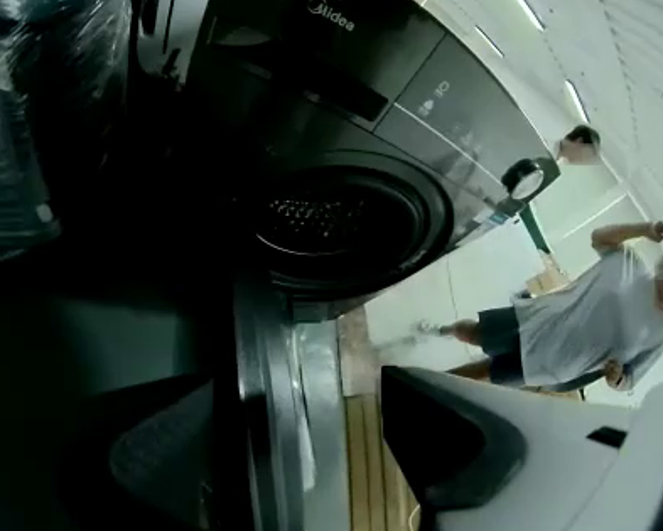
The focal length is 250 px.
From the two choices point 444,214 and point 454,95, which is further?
point 444,214

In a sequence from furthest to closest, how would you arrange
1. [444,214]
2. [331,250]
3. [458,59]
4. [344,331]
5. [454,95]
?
[344,331] > [331,250] > [444,214] > [454,95] > [458,59]

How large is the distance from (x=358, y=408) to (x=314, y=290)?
0.606 metres

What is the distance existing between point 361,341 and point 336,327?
0.137 metres

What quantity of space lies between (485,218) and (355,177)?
0.278 meters

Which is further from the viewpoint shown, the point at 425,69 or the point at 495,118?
the point at 495,118

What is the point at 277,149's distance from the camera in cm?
28.4

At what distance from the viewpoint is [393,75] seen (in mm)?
216

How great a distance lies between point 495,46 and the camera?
0.629ft

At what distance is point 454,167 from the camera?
0.330 m

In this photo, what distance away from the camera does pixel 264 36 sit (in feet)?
0.569

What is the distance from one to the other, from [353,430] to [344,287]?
0.649 meters

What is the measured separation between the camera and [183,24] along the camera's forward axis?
0.483 feet

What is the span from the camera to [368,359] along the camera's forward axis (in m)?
1.053

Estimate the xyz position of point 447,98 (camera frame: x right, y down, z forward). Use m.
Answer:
(0.133, -0.180, 0.241)

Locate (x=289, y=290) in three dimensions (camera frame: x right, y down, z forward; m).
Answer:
(-0.112, 0.069, 0.672)

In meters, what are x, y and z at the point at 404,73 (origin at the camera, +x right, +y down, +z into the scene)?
(0.078, -0.190, 0.215)

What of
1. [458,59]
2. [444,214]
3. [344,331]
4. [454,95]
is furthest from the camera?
[344,331]

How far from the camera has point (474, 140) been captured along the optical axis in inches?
11.44

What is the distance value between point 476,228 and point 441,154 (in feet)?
0.739

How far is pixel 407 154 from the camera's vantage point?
0.307m

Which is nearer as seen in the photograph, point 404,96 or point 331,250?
point 404,96

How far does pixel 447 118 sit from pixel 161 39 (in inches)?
12.34
